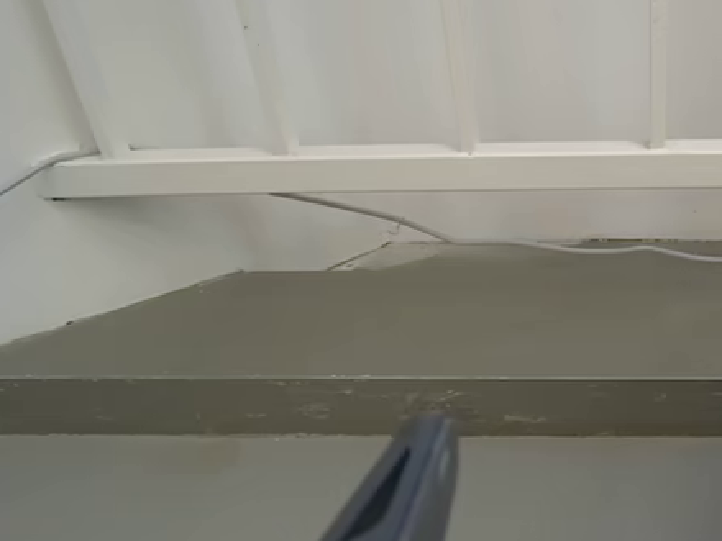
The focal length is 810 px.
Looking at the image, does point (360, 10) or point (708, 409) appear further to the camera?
point (360, 10)

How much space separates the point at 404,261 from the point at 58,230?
0.39 metres

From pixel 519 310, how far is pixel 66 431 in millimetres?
519

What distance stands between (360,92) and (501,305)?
35.7 centimetres

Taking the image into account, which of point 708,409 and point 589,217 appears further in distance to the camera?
point 589,217

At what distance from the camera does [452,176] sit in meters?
0.86

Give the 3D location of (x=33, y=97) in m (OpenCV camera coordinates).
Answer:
(-0.327, -0.174, 0.971)

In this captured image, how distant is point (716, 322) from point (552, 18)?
0.43m

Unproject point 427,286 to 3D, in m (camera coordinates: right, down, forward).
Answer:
(0.081, 0.019, 1.012)

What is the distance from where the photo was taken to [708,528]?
645 millimetres

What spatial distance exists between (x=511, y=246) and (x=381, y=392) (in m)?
0.34

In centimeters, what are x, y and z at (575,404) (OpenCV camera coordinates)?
(20.9, 13.3, 78.2)

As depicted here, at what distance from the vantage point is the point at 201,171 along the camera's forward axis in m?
0.94

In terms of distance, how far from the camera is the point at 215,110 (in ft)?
3.46

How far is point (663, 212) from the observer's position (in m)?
1.03

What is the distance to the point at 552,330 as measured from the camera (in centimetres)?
86.3

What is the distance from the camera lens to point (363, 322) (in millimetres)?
958

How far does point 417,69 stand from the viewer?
3.543 ft

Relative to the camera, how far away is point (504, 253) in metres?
1.07

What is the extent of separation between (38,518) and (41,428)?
15.5 centimetres
